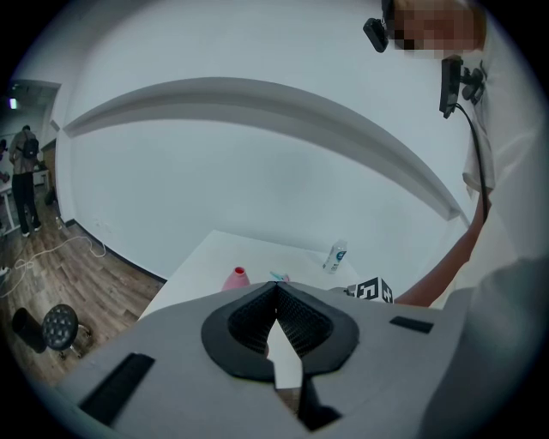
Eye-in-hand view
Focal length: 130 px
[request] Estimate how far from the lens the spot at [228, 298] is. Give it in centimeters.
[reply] around 7.8 cm
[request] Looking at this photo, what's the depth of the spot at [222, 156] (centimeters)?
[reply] around 58.6 cm
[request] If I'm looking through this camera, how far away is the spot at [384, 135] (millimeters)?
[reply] around 449 mm
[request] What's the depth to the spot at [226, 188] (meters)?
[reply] around 0.637 m
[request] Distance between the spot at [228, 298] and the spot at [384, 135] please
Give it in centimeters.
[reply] around 81.5 cm
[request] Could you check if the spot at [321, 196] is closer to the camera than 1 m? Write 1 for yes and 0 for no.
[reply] 1
